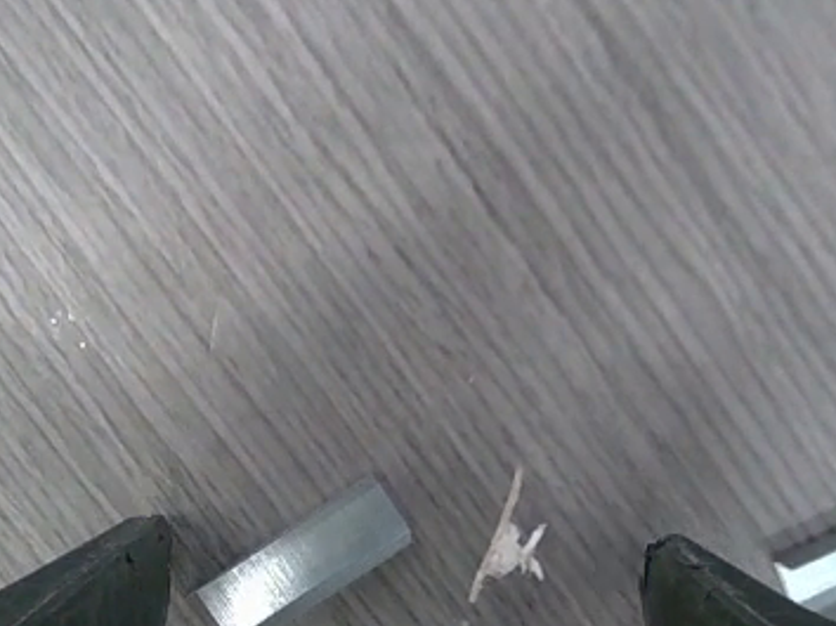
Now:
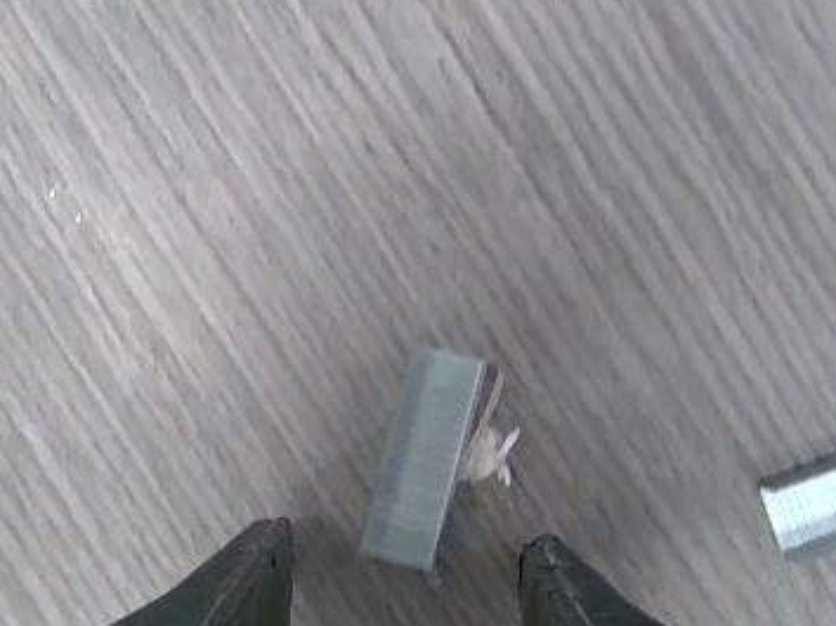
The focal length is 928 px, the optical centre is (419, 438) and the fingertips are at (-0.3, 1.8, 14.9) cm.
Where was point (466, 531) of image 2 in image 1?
[495, 624]
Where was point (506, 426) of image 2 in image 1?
[528, 521]
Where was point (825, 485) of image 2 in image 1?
out of view
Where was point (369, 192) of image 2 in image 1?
[375, 299]
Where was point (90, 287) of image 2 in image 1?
[101, 412]
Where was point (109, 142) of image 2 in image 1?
[108, 265]
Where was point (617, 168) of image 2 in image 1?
[620, 260]
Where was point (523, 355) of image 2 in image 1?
[538, 450]
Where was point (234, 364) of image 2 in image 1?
[254, 481]
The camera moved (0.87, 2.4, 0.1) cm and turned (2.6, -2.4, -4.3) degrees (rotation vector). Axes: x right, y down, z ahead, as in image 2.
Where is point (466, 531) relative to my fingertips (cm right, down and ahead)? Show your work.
Match in image 1: (495, 624)
Lens distortion: small
Corrected for the turn = (495, 624) rotated by (-2.6, 2.4, 4.3) degrees = (519, 676)
Parallax in y = 676 - 531 = 145 px
Pixels from centre = 676 - 438 = 238 px
Depth = (focal length × move down - pixels from centre × move ahead) / parallax = (928 × 2.4 - 238 × 0.1) / 145 = (2227.2 - 23.8) / 145 = 2203.4 / 145 = 15.2 cm
Right of the camera = (x - centre x) × depth / focal length = (466 - 419) × 15.2 / 928 = 0.8 cm
Down from the camera = (y - centre y) × depth / focal length = (531 - 438) × 15.2 / 928 = 1.5 cm
From the fingertips = (right, down, depth) - fingertips = (0.8, 1.5, 15.2) - (-0.3, 1.8, 14.9) = (1.1, -0.3, 0.3) cm
Between the fingers? yes
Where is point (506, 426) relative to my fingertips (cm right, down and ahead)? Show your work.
Match in image 1: (528, 521)
Lens distortion: small
Corrected for the turn = (528, 521) rotated by (-2.6, 2.4, 4.3) degrees = (560, 574)
Parallax in y = 574 - 426 = 148 px
Pixels from centre = 574 - 438 = 136 px
Depth = (focal length × move down - pixels from centre × move ahead) / parallax = (928 × 2.4 - 136 × 0.1) / 148 = (2227.2 - 13.6) / 148 = 2213.6 / 148 = 15.0 cm
Right of the camera = (x - centre x) × depth / focal length = (506 - 419) × 15.0 / 928 = 1.4 cm
Down from the camera = (y - centre y) × depth / focal length = (426 - 438) × 15.0 / 928 = -0.2 cm
From the fingertips = (right, down, depth) - fingertips = (1.4, -0.2, 15.0) - (-0.3, 1.8, 14.9) = (1.7, -2.0, 0.1) cm
Between the fingers? no
